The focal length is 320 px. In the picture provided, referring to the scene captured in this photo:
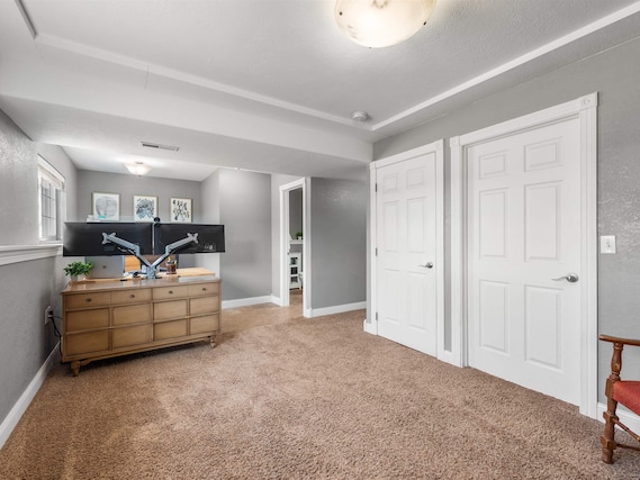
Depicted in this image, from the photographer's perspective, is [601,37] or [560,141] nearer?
[601,37]

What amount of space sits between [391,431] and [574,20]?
2.48 m

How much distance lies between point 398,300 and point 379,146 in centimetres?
171

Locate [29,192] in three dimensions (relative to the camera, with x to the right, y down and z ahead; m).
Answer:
(-2.31, -0.38, 2.47)

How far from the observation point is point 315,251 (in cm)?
465

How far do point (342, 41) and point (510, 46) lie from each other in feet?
3.38

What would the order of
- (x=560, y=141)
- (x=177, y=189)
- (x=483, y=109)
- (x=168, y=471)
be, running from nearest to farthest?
(x=168, y=471) < (x=560, y=141) < (x=483, y=109) < (x=177, y=189)

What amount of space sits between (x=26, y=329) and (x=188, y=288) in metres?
1.21

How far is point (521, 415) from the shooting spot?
201 cm

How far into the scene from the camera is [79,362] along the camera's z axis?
8.40 ft

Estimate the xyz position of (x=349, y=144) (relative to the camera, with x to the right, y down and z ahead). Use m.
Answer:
(0.32, -1.05, 3.46)

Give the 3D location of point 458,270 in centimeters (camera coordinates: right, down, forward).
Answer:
(119, 26, 275)

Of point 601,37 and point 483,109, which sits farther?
point 483,109

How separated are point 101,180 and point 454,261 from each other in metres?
5.52

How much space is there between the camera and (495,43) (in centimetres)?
191

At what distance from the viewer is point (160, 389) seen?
2.33 m

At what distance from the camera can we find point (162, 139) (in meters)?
2.74

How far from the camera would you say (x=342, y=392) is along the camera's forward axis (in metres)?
2.30

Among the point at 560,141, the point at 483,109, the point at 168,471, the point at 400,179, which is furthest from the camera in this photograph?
the point at 400,179

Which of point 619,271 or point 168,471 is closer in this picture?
point 168,471

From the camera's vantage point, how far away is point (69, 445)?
66.3 inches

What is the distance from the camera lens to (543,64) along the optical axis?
209 centimetres

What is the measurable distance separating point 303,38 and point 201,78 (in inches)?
33.8
